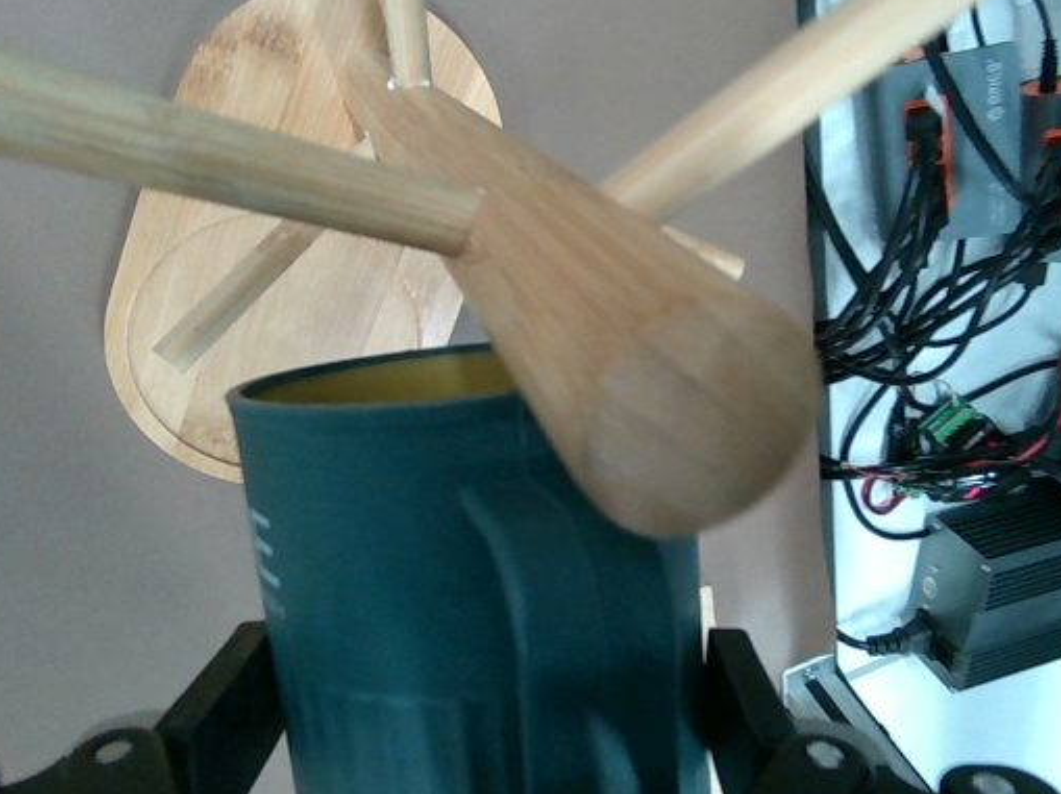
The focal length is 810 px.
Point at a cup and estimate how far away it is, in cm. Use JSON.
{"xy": [488, 649], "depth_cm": 11.2}
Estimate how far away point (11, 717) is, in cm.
39.4
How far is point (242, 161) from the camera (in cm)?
9.6
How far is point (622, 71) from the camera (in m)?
0.348
